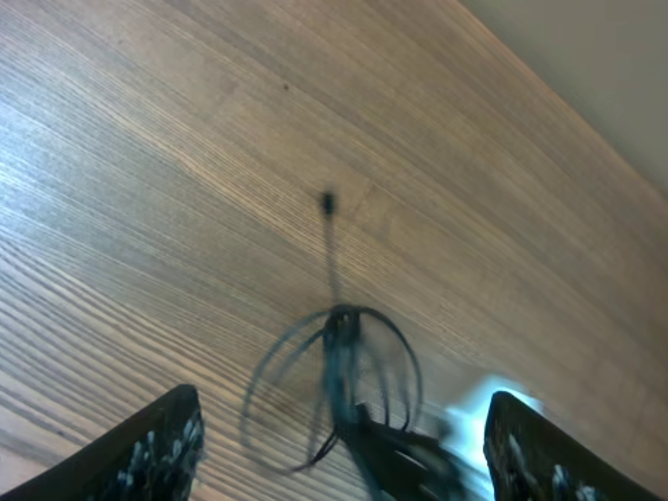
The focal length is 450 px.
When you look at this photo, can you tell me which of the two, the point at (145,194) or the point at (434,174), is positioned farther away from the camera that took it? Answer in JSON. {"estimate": "point at (434,174)"}
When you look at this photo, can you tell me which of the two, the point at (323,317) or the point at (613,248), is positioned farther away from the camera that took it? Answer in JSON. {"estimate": "point at (613,248)"}
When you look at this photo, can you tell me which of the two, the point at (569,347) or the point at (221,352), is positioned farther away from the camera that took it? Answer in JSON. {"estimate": "point at (569,347)"}
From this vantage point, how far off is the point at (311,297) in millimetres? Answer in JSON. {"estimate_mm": 427}
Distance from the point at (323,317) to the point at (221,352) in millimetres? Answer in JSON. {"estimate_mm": 97}
